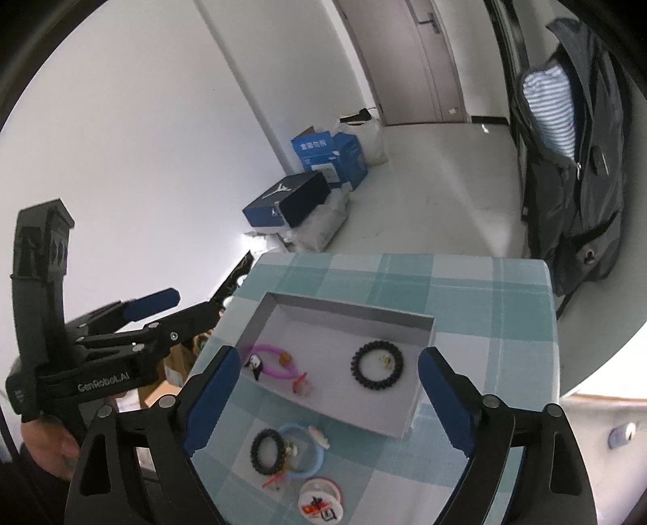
farthest of the point at x=442, y=349 and the point at x=358, y=68: the point at x=358, y=68
closer to camera (the point at x=294, y=124 vs the point at x=402, y=379): the point at x=402, y=379
proximity winner the point at x=348, y=66 vs the point at x=441, y=319: the point at x=441, y=319
